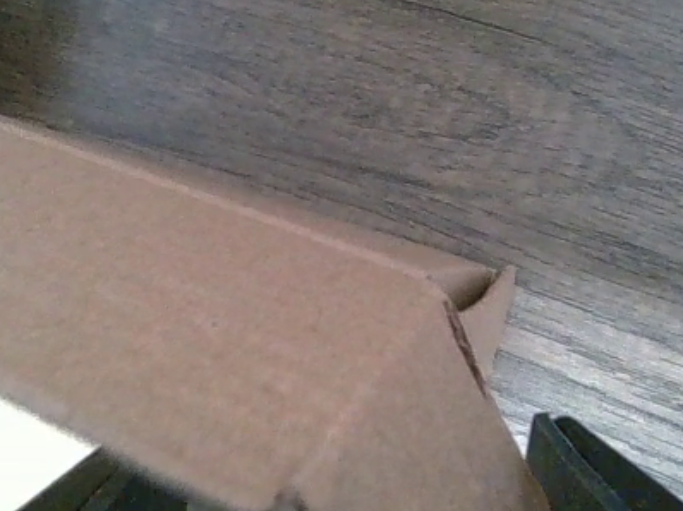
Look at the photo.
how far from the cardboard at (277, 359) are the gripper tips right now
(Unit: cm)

Looks like 3.1 cm.

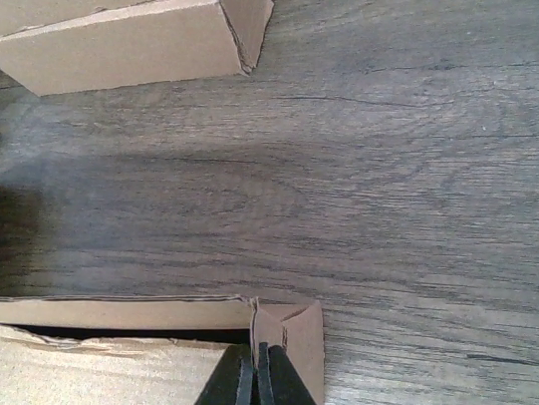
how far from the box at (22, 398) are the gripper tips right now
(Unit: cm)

Looks like 9.5 cm.

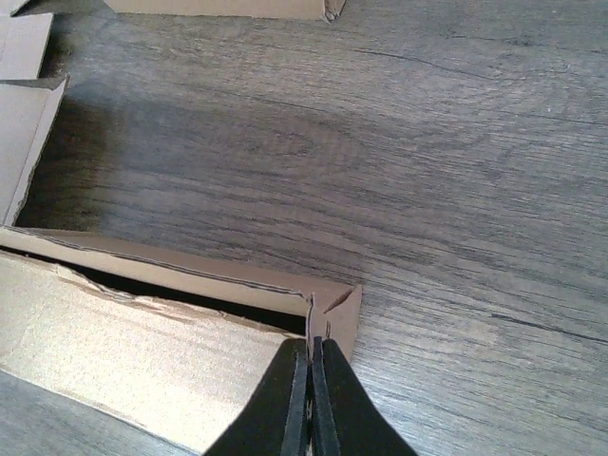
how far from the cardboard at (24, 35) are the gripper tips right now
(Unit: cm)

Looks like 36.6 cm.

